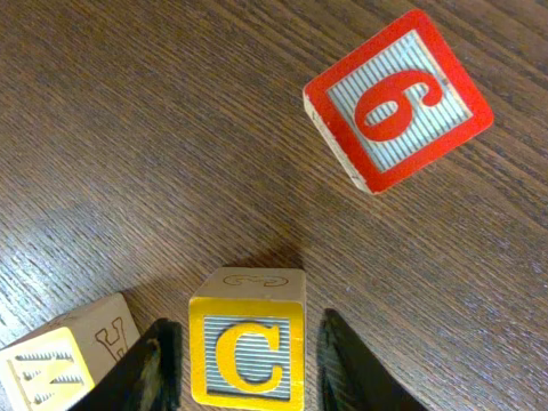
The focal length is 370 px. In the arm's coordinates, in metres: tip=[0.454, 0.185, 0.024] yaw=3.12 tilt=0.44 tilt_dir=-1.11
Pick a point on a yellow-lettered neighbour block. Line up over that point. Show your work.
Yellow-lettered neighbour block: at (70, 360)
Spot straight below the gripper: (233, 337)
Gap right in the image ~ -0.048 m
Gap up in the image ~ -0.011 m
Image right, in the arm's axes = (cos(yaw), sin(yaw)) = (cos(3.12), sin(3.12)) = (-1.000, 0.022)
Image up, in the arm's axes = (-sin(yaw), cos(yaw)) = (-0.022, -1.000)
Move = gap right * image right + gap up * image up = -0.048 * (-1.000, 0.022) + (-0.011) * (-0.022, -1.000) = (0.048, 0.010) m
Goal = tip + move = (0.454, 0.185) + (0.048, 0.010) = (0.502, 0.195) m
Distance to move = sqrt(0.048**2 + 0.010**2) = 0.049 m
Lined up already (within 0.02 m)? 0.049 >= 0.02, so no
